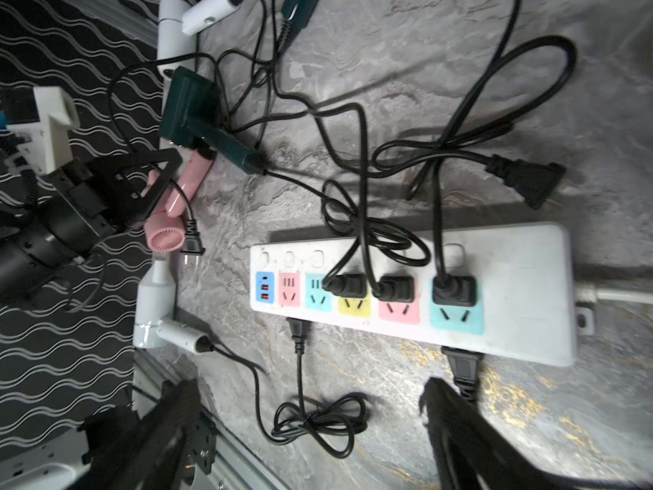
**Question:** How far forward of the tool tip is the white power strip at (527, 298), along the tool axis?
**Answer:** About 2.8 in

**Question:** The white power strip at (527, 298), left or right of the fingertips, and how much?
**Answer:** 5.1 in to the right

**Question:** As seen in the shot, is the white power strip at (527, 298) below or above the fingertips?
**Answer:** Above

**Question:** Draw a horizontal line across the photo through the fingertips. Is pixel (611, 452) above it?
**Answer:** No

